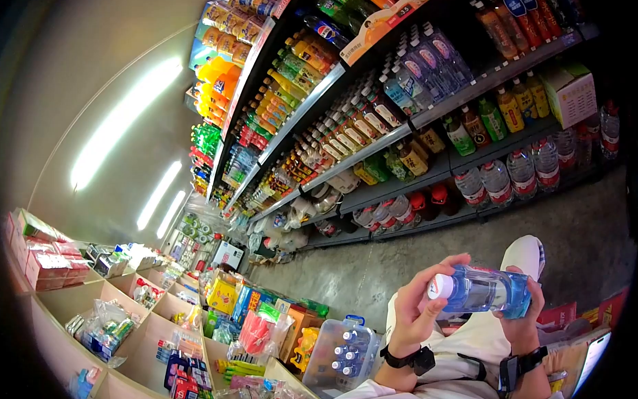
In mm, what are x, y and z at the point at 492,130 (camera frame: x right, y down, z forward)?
(758, -292, 650)

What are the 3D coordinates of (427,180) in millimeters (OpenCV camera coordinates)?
(610, -104, 1082)

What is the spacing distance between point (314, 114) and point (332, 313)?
5.736ft

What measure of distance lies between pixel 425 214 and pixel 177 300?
7.602 ft

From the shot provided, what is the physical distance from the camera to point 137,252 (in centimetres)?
148.8

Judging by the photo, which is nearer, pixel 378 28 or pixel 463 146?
pixel 378 28

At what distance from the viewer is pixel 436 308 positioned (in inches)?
7.48

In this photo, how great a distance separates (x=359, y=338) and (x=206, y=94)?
1443mm

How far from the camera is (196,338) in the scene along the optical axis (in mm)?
914

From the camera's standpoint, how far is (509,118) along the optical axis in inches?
22.44

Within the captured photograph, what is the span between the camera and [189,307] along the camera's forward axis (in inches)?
65.63

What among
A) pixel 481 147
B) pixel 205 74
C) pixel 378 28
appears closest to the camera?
pixel 378 28

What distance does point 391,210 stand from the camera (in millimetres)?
1416

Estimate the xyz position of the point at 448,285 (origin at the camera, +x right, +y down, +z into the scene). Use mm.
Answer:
(143, 97, 188)

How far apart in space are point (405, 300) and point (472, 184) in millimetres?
1037

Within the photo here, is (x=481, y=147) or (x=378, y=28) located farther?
(x=481, y=147)

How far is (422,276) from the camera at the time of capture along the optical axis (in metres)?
0.215

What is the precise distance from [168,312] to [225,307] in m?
0.626

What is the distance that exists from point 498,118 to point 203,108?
1576mm

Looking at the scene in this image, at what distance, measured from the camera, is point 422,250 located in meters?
1.408

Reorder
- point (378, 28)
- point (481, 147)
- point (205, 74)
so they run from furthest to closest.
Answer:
point (205, 74) > point (481, 147) > point (378, 28)

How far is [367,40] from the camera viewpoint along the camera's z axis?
50.8 centimetres
